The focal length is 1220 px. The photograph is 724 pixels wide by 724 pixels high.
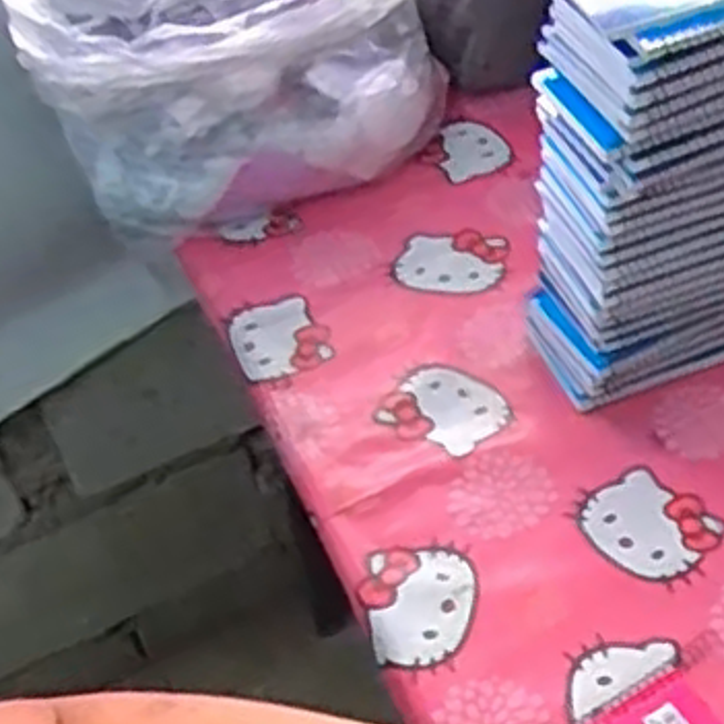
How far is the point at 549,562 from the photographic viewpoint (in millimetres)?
723

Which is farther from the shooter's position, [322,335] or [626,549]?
[322,335]

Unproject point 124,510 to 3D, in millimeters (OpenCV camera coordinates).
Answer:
(-253, 159, 1336)

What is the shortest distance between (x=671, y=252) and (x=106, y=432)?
691mm

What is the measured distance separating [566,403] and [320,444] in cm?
16.6

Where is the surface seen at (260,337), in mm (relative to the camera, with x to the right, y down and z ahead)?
(-70, -17, 866)

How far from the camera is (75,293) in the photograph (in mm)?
1134

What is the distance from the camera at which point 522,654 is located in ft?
2.229

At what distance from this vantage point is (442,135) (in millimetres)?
1021

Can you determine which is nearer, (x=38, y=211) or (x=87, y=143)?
(x=87, y=143)

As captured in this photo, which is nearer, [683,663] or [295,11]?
[683,663]

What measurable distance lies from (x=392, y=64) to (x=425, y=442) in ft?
0.984

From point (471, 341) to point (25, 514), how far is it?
2.000 ft

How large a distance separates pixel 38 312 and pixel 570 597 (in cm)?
62.0

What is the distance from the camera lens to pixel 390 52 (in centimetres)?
91.1

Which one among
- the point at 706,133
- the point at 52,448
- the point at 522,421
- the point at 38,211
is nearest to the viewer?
the point at 706,133

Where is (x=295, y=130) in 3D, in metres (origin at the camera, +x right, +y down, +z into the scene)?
(-0.049, -0.174, 0.925)

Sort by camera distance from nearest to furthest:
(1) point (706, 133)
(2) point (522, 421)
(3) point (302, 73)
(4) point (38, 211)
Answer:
1. (1) point (706, 133)
2. (2) point (522, 421)
3. (3) point (302, 73)
4. (4) point (38, 211)

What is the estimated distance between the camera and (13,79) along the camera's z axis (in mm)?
1006

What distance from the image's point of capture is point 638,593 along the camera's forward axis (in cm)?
70.0

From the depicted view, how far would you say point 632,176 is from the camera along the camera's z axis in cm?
66.2

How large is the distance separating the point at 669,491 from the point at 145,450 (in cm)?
68.4

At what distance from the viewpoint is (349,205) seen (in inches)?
37.92
